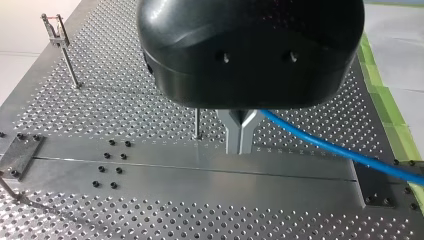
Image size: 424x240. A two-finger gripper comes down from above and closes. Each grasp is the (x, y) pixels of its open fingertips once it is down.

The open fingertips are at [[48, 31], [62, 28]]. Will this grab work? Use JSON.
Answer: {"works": false, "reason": "too_narrow"}

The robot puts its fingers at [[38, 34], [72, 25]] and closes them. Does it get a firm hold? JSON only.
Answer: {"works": true}

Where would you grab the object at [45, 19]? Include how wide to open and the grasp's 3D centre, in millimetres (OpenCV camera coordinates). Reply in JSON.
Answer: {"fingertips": [[40, 33], [70, 26]], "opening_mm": 54, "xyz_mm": [-301, -184, 578]}

